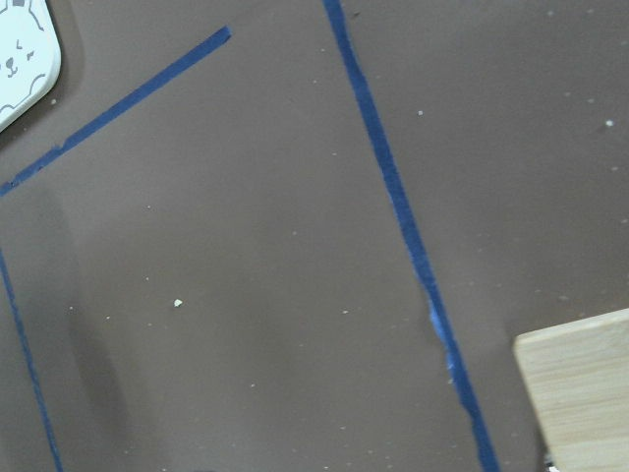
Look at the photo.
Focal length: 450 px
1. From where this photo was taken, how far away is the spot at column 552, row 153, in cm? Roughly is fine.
approx. 23 cm
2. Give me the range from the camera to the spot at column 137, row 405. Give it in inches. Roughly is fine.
approx. 15 in
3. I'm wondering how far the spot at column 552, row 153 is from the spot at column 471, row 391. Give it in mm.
approx. 136 mm
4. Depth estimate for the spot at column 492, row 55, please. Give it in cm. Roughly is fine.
approx. 24 cm
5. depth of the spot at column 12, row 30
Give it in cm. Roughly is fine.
approx. 41 cm
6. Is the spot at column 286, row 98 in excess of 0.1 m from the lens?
yes
